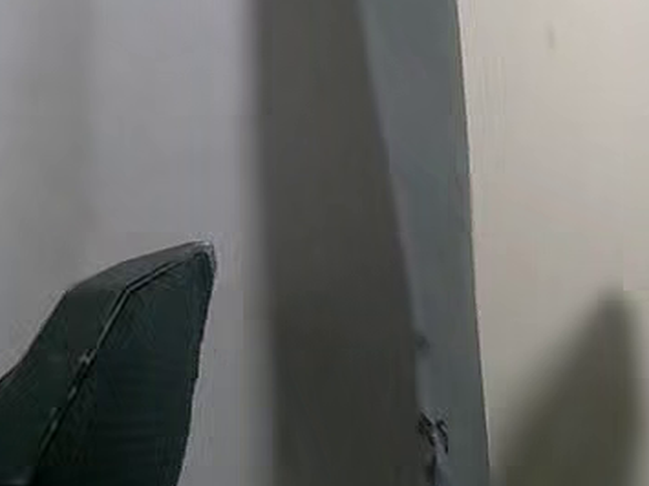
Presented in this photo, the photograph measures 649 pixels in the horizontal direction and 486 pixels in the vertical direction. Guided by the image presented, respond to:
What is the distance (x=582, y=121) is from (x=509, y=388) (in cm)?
4.7

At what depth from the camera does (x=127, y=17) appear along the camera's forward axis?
13.0 cm

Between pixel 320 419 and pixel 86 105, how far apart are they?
0.067m

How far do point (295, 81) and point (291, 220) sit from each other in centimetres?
2.5

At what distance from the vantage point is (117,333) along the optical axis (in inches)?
2.90

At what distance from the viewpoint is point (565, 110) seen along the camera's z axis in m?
0.120

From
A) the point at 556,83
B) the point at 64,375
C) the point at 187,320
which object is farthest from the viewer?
the point at 556,83

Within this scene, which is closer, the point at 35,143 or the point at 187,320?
the point at 187,320

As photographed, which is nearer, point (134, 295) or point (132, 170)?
point (134, 295)

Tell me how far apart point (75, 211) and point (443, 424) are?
2.91 inches

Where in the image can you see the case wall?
(415, 132)

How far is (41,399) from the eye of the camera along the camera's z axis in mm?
65

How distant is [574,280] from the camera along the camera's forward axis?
0.114 m

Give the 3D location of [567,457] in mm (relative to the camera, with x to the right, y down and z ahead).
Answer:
(37, 33, 108)

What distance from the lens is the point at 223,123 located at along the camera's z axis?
0.409 feet

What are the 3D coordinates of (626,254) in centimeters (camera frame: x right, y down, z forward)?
(4.9, 0.2, 11.4)

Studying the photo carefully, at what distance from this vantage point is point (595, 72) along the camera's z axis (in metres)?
0.120

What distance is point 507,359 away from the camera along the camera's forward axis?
11.2 centimetres
